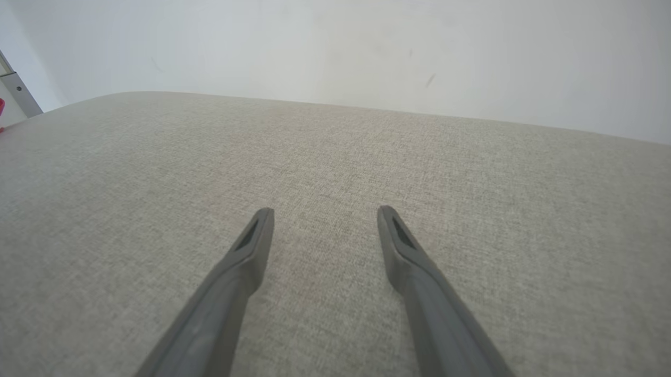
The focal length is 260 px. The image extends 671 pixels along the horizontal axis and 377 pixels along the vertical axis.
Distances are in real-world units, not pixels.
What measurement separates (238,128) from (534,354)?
0.230 metres

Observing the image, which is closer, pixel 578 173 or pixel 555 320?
pixel 555 320

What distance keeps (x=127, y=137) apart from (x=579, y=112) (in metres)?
0.502

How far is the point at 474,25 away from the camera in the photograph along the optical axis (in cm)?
32.9

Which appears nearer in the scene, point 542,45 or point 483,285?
point 483,285

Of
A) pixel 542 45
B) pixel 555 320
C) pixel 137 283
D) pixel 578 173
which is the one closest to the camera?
pixel 555 320

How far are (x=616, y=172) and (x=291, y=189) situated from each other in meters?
0.179

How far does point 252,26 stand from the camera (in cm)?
44.5

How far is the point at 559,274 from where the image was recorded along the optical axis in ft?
0.286

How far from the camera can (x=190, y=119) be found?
246mm

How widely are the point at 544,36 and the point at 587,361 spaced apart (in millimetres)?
375

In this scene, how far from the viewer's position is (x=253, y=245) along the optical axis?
0.086 metres

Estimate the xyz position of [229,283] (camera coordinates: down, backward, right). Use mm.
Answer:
(27, -72, -30)

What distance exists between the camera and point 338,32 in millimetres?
397

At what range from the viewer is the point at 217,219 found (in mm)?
124

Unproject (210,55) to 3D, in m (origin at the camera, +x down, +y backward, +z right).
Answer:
(-0.253, -0.506, -0.236)

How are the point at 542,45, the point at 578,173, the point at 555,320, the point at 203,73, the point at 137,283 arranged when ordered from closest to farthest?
the point at 555,320, the point at 137,283, the point at 578,173, the point at 542,45, the point at 203,73

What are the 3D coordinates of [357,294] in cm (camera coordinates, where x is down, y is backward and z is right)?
(3.7, -8.8, 0.8)

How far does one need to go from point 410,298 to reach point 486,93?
1.231 ft

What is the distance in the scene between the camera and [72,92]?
0.762 meters

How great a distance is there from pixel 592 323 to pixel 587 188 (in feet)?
0.273

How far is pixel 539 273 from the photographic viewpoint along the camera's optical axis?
0.289 feet

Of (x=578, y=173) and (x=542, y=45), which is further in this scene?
(x=542, y=45)
